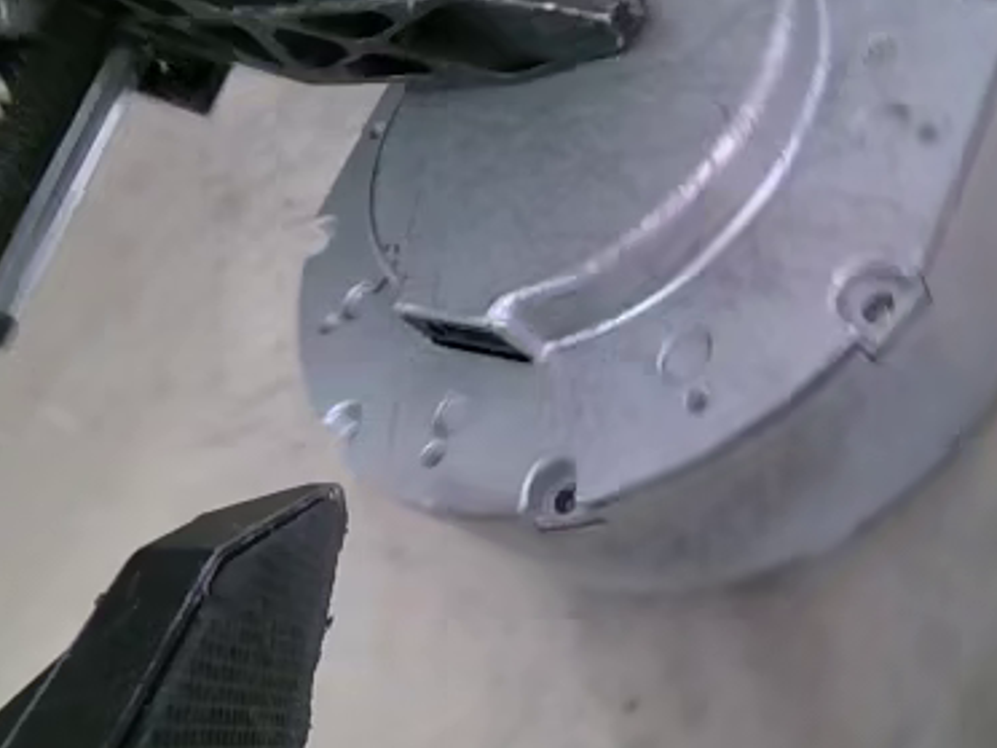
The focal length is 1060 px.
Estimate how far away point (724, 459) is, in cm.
9.4
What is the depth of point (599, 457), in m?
0.098
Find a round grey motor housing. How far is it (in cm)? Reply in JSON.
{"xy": [657, 309], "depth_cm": 10.2}
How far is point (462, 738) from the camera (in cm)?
14.1
